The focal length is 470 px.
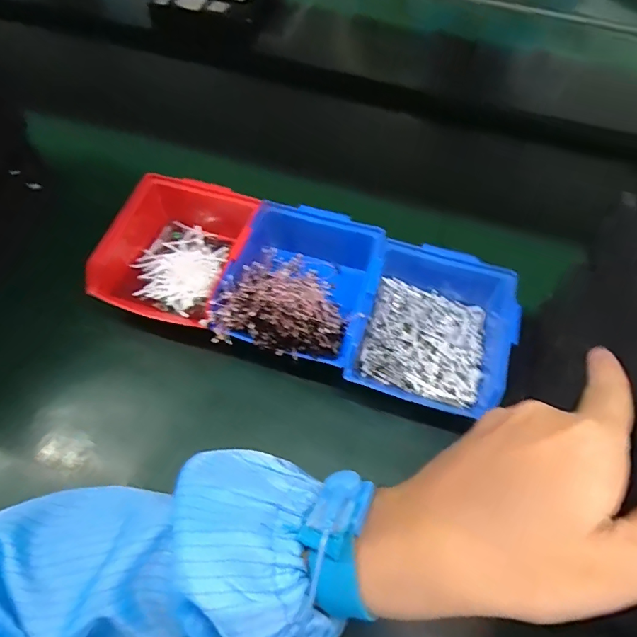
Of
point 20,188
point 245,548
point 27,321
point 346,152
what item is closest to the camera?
point 245,548

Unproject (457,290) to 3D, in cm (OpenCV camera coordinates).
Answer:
(14.0, -2.8, 47.3)

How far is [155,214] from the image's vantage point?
1.542 ft

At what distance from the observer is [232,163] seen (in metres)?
0.977

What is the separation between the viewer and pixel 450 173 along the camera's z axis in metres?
1.331

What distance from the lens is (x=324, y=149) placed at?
3.792 ft

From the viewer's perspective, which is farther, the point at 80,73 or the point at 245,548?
the point at 80,73

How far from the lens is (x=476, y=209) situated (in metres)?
1.372

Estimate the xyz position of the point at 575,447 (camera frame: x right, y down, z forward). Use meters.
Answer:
(0.103, 0.052, 0.189)

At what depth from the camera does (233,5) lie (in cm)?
72.0

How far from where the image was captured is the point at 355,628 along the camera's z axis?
1.103 ft

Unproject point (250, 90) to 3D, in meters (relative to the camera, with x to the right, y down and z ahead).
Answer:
(-0.133, -0.449, 0.928)

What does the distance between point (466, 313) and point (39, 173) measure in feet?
1.629

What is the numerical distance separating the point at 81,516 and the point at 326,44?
1156 mm

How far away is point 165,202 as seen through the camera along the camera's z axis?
47.8cm

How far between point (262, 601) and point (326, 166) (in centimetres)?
111.5

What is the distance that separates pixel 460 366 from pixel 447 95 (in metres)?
1.057

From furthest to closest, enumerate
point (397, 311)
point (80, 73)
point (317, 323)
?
point (80, 73) > point (397, 311) > point (317, 323)

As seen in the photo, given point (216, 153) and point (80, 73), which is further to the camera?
point (216, 153)

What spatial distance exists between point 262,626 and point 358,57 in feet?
4.107

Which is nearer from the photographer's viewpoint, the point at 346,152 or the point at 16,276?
the point at 16,276

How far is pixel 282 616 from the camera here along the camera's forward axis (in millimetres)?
181

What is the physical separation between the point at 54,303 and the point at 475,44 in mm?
1133
